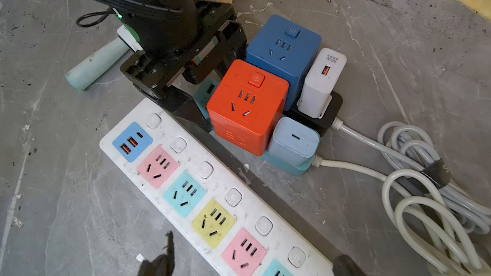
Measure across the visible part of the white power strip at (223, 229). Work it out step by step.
Actual size ≈ 7.7 cm
Edge pixels: (200, 253), (258, 197)
Apparent size = √((258 - 200)² + (253 - 197)²) = 81 px
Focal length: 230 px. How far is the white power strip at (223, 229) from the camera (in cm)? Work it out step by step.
Distance from the camera = focal length · actual size / apparent size = 230 · 7.7 / 81 = 21.9 cm
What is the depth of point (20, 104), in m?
0.301
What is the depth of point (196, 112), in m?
0.218
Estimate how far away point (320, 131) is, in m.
0.273
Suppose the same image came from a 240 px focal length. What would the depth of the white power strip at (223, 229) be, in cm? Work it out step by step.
Distance from the camera = focal length · actual size / apparent size = 240 · 7.7 / 81 = 22.8 cm
